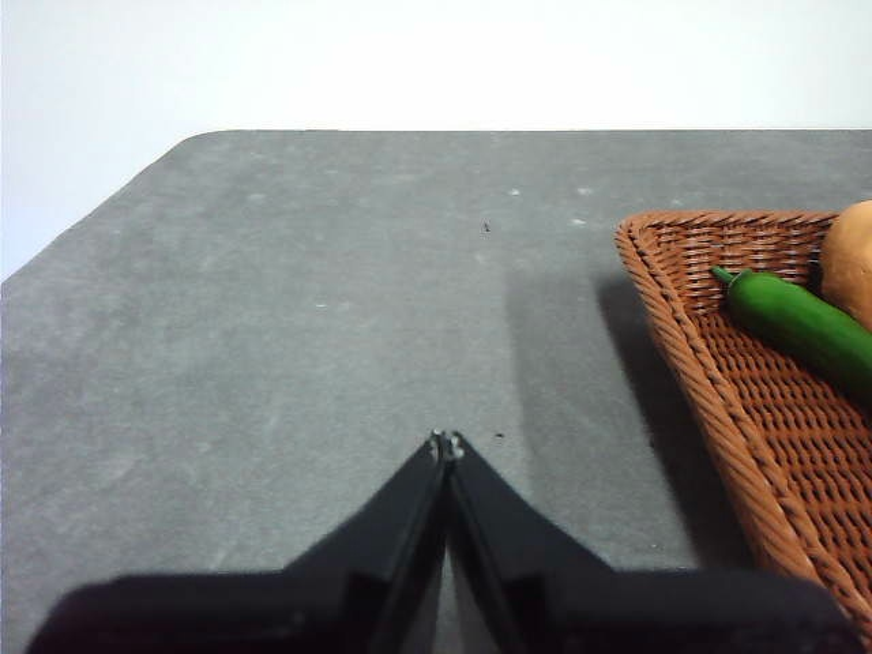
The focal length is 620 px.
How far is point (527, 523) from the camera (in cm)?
9.1
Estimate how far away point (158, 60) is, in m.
0.677
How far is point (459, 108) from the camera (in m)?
0.710
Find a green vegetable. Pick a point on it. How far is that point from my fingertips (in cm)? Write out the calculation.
Where the fingertips would meet: at (451, 476), depth ≈ 12.3 cm
Green vegetable: at (777, 309), depth ≈ 32.8 cm
Ahead = object depth − fingertip depth = 32.8 − 12.3 = 20.5 cm
Right of the fingertips ≈ 17.3 cm
Down from the fingertips ≈ -3.9 cm
Straight-line distance = √(ahead² + right² + down²) = √(20.5² + 17.3² + (-3.9)²) = 27.1 cm
